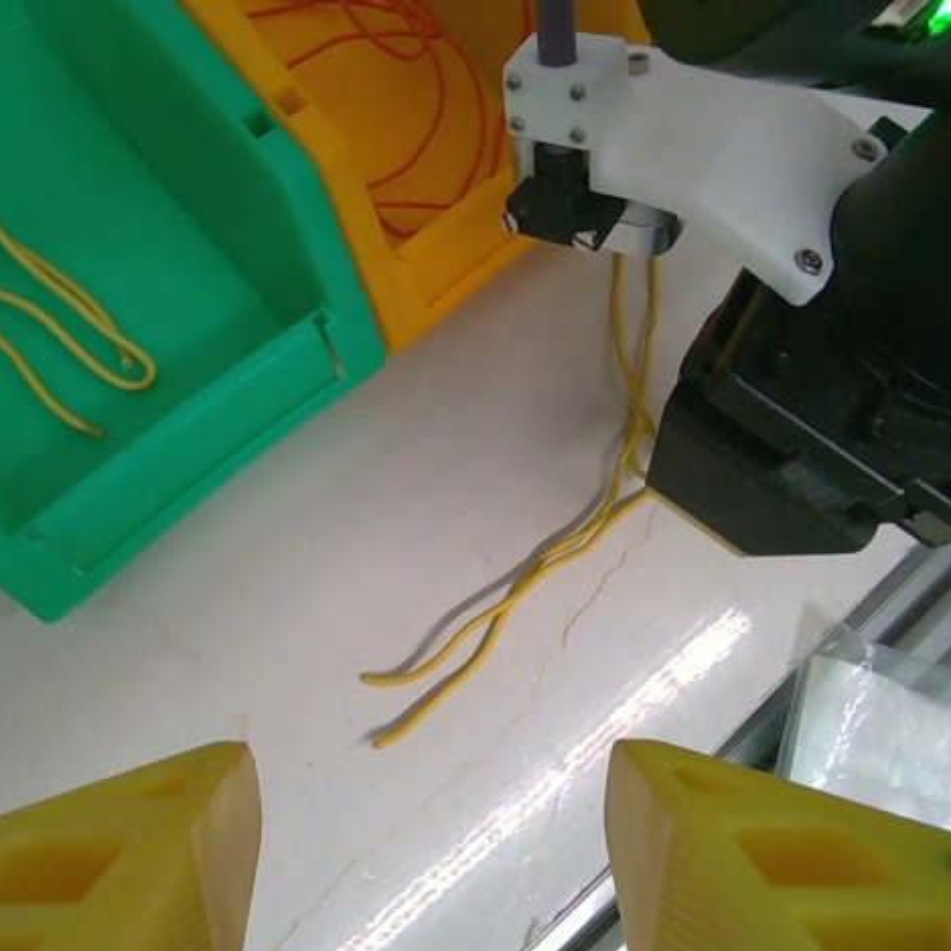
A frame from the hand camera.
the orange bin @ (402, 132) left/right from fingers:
left 0.009 m
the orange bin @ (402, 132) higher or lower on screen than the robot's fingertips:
higher
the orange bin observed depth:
0.286 m
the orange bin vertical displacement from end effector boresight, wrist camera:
up 0.063 m
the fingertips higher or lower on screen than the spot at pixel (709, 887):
higher
